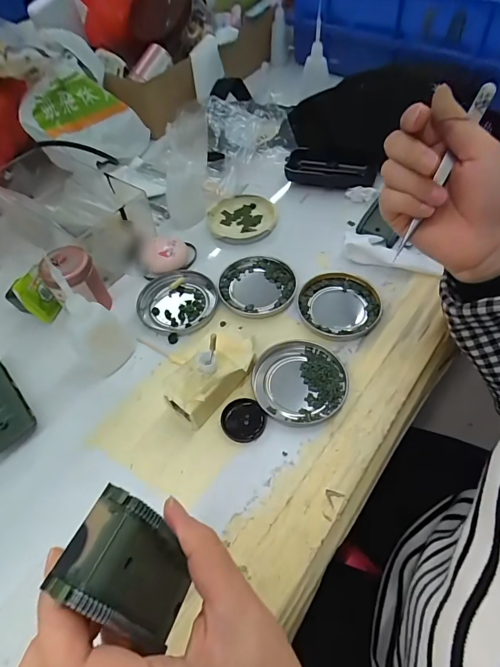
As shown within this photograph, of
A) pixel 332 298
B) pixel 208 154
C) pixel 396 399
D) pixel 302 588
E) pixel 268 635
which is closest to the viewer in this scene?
pixel 268 635

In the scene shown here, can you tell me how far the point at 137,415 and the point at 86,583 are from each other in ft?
0.621

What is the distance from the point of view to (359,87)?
54.1cm

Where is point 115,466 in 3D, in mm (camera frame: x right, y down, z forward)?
(-105, 104, 309)

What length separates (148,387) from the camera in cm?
35.1

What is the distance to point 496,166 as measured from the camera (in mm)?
261

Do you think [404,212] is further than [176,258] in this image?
No

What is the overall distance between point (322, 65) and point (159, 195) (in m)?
0.354

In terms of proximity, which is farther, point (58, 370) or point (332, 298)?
point (332, 298)

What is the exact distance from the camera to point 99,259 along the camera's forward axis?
42.1 centimetres

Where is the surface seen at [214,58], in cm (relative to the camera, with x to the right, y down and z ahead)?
(-5.3, -40.5, 58.6)

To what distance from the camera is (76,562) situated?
15.4cm

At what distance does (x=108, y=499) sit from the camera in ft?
0.560

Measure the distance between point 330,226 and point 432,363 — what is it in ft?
0.706

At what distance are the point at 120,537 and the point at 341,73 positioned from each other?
0.764 m

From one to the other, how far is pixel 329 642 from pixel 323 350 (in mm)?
584

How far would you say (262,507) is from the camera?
0.941ft

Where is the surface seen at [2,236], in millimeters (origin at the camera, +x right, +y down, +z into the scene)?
(-311, -122, 499)

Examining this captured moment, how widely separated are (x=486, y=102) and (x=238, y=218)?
0.900ft

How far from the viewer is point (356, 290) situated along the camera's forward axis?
0.397 m

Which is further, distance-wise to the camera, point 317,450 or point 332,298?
point 332,298

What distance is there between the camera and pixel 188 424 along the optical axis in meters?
0.325

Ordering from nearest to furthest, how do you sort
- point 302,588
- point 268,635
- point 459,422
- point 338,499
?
point 268,635 < point 302,588 < point 338,499 < point 459,422
